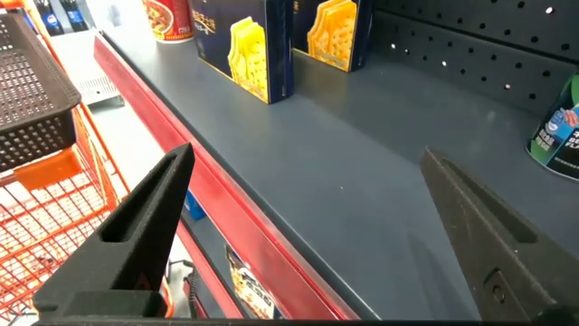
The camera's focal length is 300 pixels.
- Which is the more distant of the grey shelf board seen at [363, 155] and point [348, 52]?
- That would be point [348, 52].
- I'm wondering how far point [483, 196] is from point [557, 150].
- Close to 18.3 cm.
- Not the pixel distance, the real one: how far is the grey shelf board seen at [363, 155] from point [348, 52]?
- Just about 14.1 cm.
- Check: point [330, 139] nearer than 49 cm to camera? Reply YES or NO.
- YES
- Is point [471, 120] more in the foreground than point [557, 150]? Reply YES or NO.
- NO
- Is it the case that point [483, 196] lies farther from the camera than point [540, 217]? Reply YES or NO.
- NO
